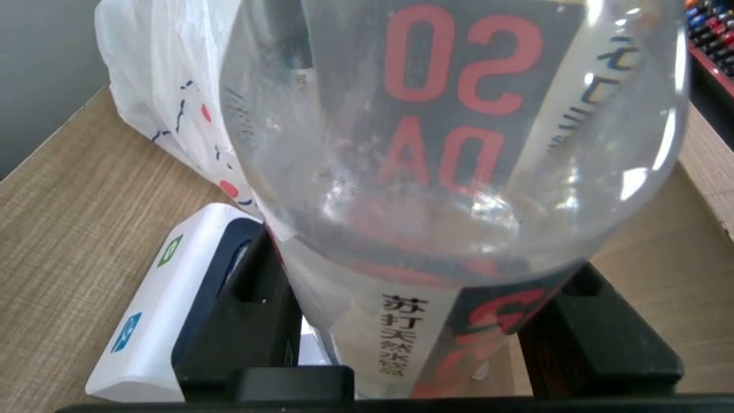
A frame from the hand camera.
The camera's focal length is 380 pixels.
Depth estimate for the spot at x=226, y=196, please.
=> Approx. 26.9 centimetres.
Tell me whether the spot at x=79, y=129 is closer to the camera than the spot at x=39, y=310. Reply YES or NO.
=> NO.
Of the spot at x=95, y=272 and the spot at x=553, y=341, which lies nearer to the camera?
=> The spot at x=553, y=341.
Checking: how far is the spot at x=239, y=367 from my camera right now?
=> Approx. 6.7 centimetres.
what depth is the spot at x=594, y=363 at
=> Approx. 6.5 centimetres.
